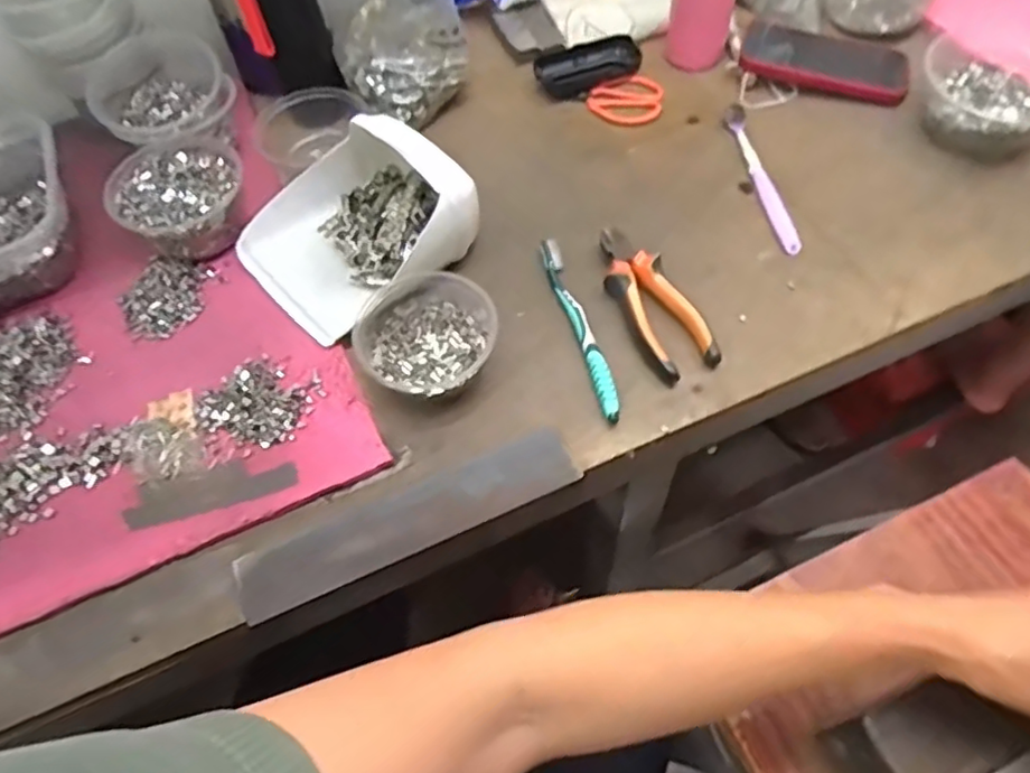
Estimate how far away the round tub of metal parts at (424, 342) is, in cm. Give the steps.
Endpoints: (351, 334), (497, 334)
True size: about 11.6 cm
Apparent size = 497 - 351 = 146 px
Focal length: about 700 px
Depth = focal length * true size / apparent size = 700 * 11.6 / 146 = 55.6 cm
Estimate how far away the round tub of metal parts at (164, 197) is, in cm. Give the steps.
Endpoints: (102, 195), (240, 195)
True size: about 12.1 cm
Apparent size = 240 - 102 = 138 px
Depth = focal length * true size / apparent size = 700 * 12.1 / 138 = 61.4 cm
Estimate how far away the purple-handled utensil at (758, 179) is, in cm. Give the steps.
Endpoints: (730, 106), (796, 255)
True size: about 15.2 cm
Apparent size = sqrt((796 - 730)^2 + (255 - 106)^2) = 163 px
Depth = focal length * true size / apparent size = 700 * 15.2 / 163 = 65.3 cm
